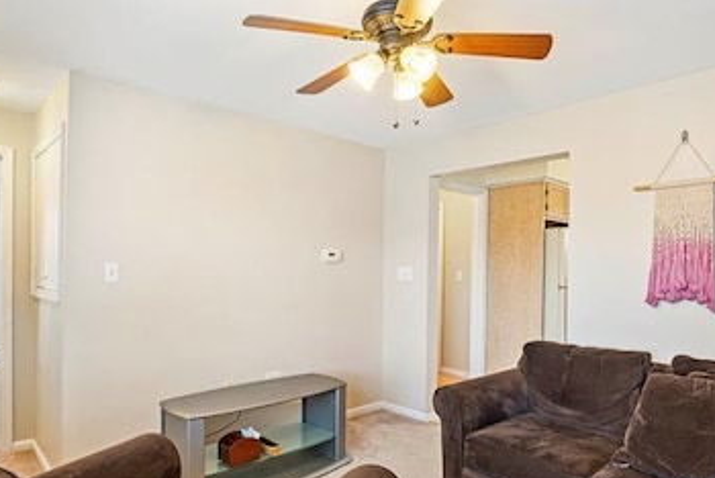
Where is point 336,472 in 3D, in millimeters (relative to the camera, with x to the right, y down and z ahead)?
(-124, 1472, 3205)

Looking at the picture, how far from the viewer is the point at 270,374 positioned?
12.9 ft

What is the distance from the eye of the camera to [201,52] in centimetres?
286

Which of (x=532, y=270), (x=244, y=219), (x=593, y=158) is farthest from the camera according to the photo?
(x=532, y=270)

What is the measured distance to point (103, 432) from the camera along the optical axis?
3174 mm

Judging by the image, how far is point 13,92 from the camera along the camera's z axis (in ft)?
11.6

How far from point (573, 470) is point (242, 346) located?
2.44m

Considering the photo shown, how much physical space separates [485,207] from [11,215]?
3.91 m

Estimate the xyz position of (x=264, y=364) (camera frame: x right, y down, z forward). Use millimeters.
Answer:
(-674, 949, 3922)

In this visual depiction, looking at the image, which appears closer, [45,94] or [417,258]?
[45,94]

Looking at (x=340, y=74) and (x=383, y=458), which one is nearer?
(x=340, y=74)

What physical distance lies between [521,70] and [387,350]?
2676 millimetres

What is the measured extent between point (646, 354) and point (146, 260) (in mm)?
2955

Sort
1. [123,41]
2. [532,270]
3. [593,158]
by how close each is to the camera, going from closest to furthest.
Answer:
[123,41], [593,158], [532,270]

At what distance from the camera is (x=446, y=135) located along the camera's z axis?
4.27 m

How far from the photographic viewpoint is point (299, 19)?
2449 millimetres

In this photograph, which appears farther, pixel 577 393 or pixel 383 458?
pixel 383 458

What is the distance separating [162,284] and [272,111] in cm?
139

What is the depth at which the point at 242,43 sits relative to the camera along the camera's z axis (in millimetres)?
2739

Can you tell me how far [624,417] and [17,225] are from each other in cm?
398

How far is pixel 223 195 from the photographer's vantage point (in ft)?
12.4

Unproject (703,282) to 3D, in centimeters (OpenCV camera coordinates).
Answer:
(188, 24, 271)

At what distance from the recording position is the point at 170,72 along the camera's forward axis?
3160mm
